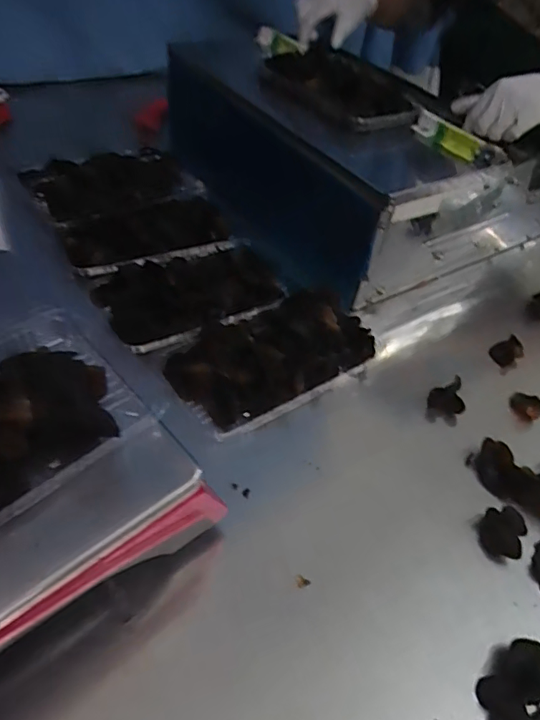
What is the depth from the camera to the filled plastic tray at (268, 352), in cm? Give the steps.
Edge pixels: (185, 402), (358, 316)
Physical span parallel to the image plane: about 20.2 cm
Span in pixels = sqrt((358 - 185)^2 + (402 - 316)^2) = 193 px
Focal length: about 520 px
Distance = focal length * physical span / span in pixels = 520 * 20.2 / 193 = 54.4 cm
